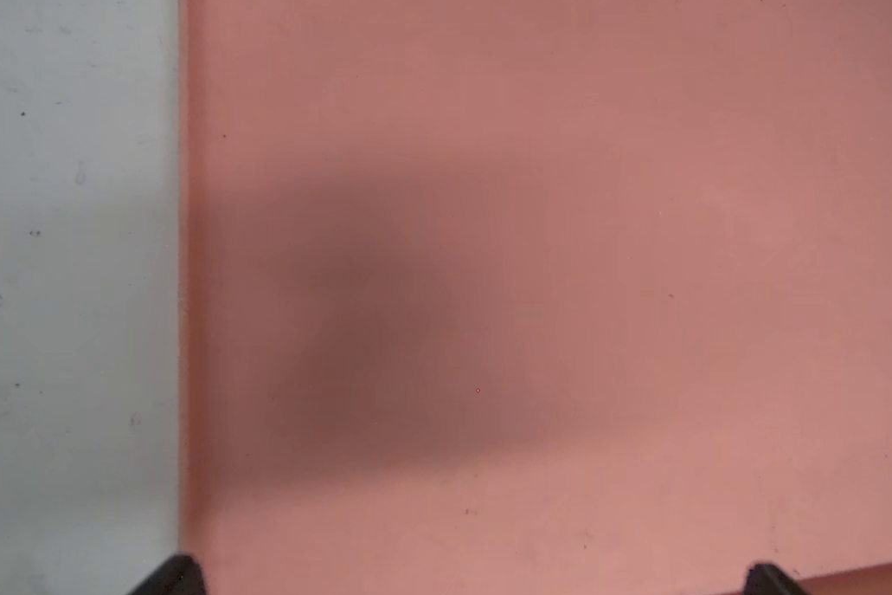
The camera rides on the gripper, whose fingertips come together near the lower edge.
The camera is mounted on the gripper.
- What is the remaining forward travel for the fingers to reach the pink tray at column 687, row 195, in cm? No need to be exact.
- Looks like 15 cm.
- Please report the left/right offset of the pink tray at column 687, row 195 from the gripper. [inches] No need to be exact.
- Close to 3 in right.
